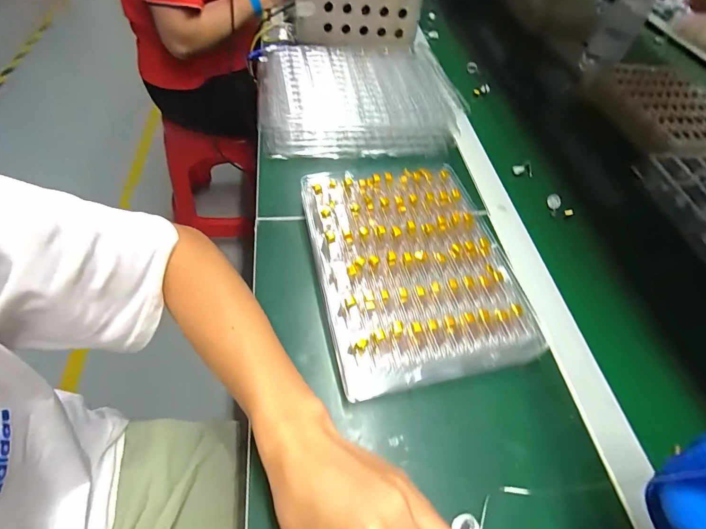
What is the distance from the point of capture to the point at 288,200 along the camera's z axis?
1.895 feet

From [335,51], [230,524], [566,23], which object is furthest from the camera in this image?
[566,23]

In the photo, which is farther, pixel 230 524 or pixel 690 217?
pixel 690 217

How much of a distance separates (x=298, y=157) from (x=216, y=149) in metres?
0.665

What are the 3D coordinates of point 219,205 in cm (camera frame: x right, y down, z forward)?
(-47.4, -21.2, 136.0)

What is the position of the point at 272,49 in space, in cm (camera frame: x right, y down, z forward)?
(-12.4, -33.1, 58.5)

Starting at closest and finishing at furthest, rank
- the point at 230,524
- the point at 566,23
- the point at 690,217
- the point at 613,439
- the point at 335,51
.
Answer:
the point at 613,439 < the point at 230,524 < the point at 690,217 < the point at 335,51 < the point at 566,23

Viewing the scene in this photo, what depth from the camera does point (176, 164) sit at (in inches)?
45.00

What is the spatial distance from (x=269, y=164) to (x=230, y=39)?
1.537 ft

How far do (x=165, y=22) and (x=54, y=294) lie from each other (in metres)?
0.706

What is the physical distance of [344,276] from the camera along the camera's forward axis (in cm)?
37.3

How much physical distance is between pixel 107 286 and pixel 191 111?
0.902 metres

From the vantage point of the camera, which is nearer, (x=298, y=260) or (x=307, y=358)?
(x=307, y=358)

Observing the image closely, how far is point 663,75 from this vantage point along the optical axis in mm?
709

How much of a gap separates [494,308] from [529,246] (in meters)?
0.136

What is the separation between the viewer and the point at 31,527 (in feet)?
0.955

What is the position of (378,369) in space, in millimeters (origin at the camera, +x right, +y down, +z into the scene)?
(22, 92, 334)

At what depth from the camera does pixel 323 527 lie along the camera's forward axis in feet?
0.705

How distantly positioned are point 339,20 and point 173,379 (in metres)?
0.627

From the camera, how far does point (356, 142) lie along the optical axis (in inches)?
21.37

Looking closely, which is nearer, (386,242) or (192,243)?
(192,243)

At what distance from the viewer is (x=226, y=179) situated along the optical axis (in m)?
1.572

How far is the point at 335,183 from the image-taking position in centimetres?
44.9
